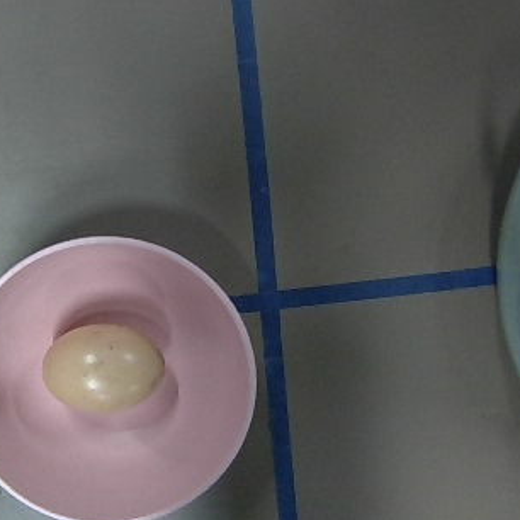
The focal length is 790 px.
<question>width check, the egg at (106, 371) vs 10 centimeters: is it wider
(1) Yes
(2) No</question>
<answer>2</answer>
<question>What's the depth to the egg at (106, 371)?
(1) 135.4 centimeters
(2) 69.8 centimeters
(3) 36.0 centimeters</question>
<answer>3</answer>
